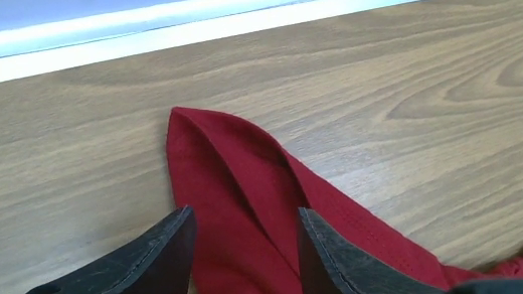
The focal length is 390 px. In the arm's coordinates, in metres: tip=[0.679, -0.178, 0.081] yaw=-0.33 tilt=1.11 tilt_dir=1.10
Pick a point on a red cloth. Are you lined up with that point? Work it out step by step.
Red cloth: pixel (244, 186)
Where the gripper would land, going straight down: (223, 224)
Error right in the image ~ 0.010 m
Error up in the image ~ 0.018 m
Image right, in the arm's axes = (cos(yaw), sin(yaw)) = (cos(-0.33), sin(-0.33)) = (0.946, -0.324)
Image up, in the arm's axes = (-sin(yaw), cos(yaw)) = (0.324, 0.946)
Move = error right * image right + error up * image up = 0.010 * (0.946, -0.324) + 0.018 * (0.324, 0.946) = (0.015, 0.014) m
Goal = tip + move = (0.679, -0.178) + (0.015, 0.014) = (0.694, -0.164) m
Length of the move = sqrt(0.015**2 + 0.014**2) = 0.021 m
Lined up (within 0.02 m)? 0.021 >= 0.02, so no
